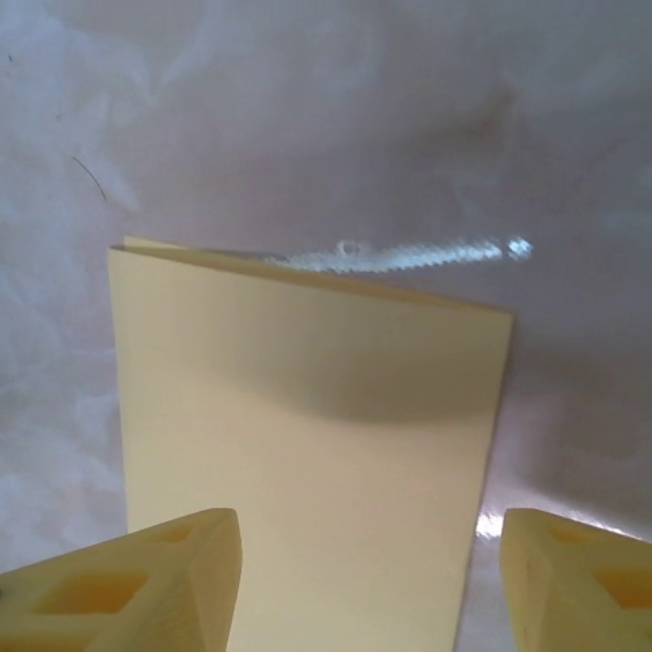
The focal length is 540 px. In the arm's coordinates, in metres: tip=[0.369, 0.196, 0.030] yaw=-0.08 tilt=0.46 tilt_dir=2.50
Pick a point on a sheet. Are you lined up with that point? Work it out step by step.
Sheet: at (314, 435)
Spot straight below the gripper: (406, 484)
Offset right in the image ≈ -0.021 m
Offset up in the image ≈ 0.007 m
Image right, in the arm's axes = (cos(yaw), sin(yaw)) = (cos(-0.08), sin(-0.08)) = (0.997, -0.080)
Image up, in the arm's axes = (-sin(yaw), cos(yaw)) = (0.080, 0.997)
Move = offset right × image right + offset up × image up = -0.021 × (0.997, -0.080) + 0.007 × (0.080, 0.997) = (-0.020, 0.009) m
New position = tip + move = (0.369, 0.196) + (-0.020, 0.009) = (0.349, 0.205) m
Length of the move = √((-0.020)² + 0.009²) = 0.022 m
Lined up (within 0.02 m)? 0.022 ≥ 0.02, so no
